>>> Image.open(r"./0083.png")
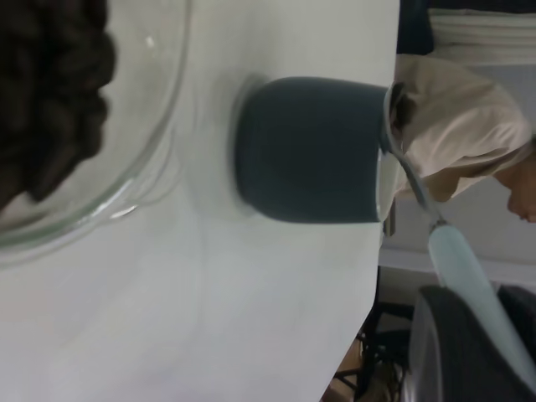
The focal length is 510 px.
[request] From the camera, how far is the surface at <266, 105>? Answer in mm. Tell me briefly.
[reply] Roughly 309 millimeters from the viewpoint.
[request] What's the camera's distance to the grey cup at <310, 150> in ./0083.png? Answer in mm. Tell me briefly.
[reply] Approximately 286 millimeters.
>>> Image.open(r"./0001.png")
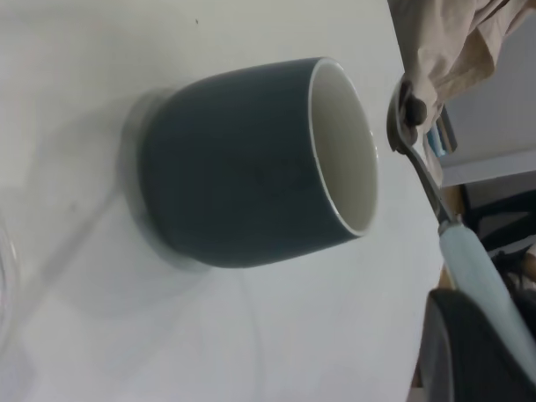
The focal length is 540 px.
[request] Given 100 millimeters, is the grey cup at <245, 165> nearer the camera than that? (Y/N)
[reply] N
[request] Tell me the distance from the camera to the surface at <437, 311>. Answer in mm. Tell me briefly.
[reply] 114 millimeters.
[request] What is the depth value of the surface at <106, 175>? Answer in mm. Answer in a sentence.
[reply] The depth is 239 millimeters.
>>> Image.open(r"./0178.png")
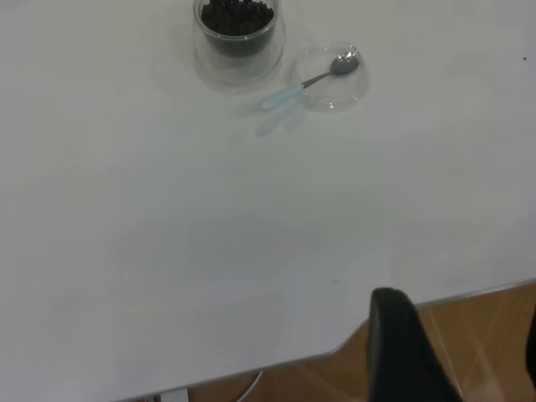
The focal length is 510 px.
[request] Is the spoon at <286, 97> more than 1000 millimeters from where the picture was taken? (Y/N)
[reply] N
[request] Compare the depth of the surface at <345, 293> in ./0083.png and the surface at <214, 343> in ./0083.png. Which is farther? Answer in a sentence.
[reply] That's the surface at <345, 293> in ./0083.png.
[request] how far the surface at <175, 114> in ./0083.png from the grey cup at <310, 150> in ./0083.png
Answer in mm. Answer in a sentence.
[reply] They're about 76 millimeters apart.
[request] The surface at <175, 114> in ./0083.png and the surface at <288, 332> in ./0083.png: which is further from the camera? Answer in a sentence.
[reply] The surface at <288, 332> in ./0083.png sits farther back.
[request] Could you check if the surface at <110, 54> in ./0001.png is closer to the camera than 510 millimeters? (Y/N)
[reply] Y
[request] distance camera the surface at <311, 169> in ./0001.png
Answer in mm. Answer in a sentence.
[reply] It's roughly 198 millimeters from the lens.
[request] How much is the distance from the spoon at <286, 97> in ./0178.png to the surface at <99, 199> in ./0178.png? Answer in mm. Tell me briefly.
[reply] Approximately 225 millimeters.
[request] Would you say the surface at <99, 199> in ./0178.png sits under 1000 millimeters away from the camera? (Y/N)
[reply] Y
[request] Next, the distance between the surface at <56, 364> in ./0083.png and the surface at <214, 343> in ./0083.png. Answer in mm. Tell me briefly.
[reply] Approximately 143 millimeters.
